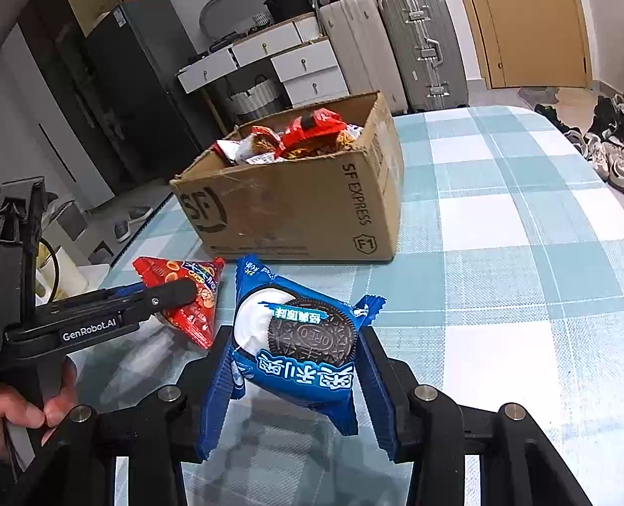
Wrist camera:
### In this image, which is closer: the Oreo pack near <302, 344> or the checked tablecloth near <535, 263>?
Oreo pack

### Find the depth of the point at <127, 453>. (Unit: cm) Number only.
5.7

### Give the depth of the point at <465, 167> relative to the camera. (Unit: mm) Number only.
354

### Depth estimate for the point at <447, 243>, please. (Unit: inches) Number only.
10.7

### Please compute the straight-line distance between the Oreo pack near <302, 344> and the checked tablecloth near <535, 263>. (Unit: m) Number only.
0.225

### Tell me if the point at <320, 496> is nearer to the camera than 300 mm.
yes

